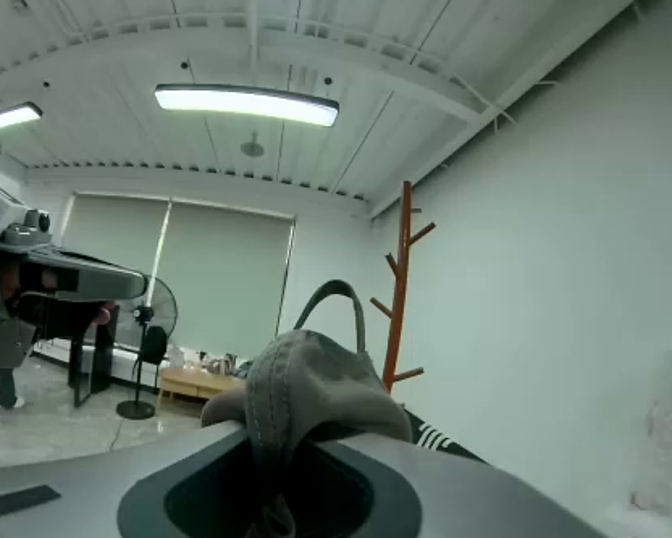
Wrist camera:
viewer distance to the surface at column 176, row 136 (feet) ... 6.8
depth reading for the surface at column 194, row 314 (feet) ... 8.8
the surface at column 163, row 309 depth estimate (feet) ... 6.7
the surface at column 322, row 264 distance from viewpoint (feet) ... 10.3
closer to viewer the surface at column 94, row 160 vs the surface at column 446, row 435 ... surface at column 446, row 435
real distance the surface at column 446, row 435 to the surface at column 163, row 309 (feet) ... 8.8
